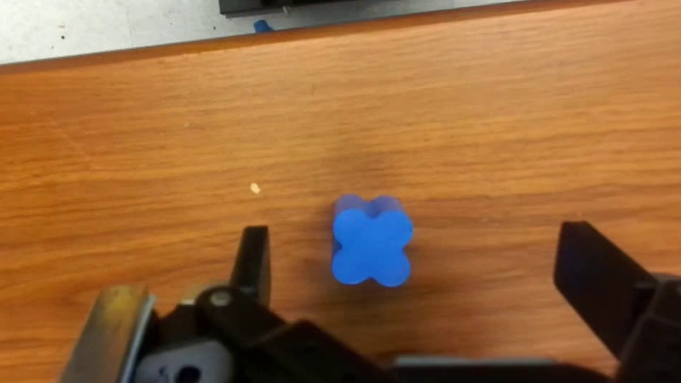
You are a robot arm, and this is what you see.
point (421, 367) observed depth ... 0.096 metres.
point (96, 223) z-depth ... 0.286 metres.
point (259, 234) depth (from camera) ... 0.150 metres.
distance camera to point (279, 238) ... 0.292 metres.
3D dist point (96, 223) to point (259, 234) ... 0.176 metres.
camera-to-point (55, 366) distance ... 0.302 metres.
